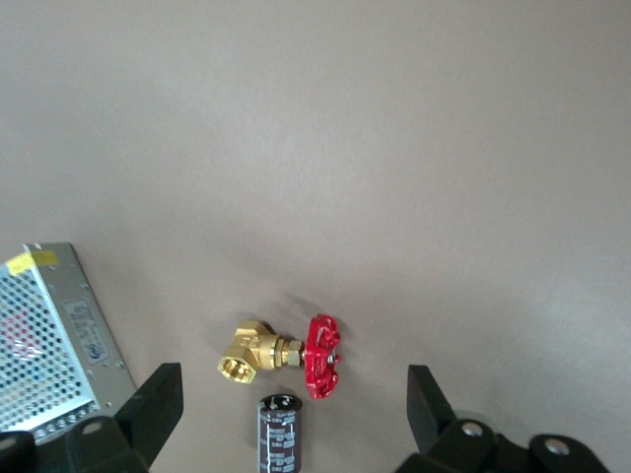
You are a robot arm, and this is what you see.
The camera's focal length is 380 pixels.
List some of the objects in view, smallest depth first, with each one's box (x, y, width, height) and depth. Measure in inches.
1. brass valve: [218, 321, 87, 62]; 9.6 in
2. black cylindrical capacitor: [258, 394, 45, 79]; 9.8 in
3. metal power supply: [0, 243, 136, 200]; 10.0 in

